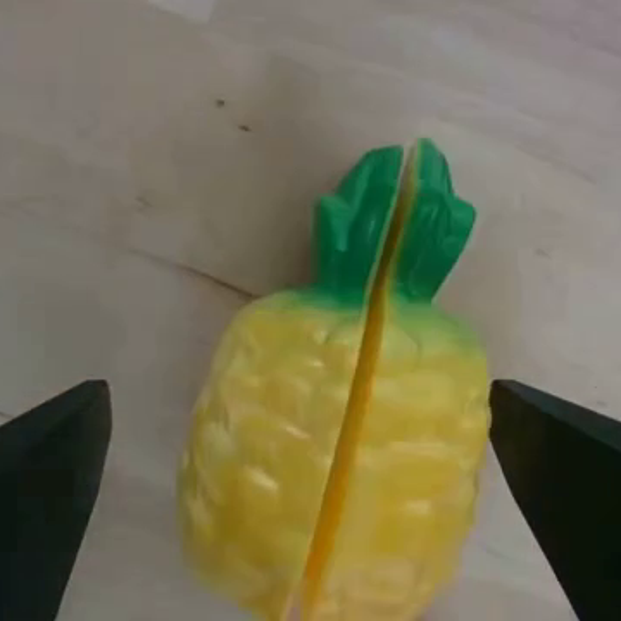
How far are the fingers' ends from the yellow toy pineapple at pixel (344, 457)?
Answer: roughly 3.2 cm
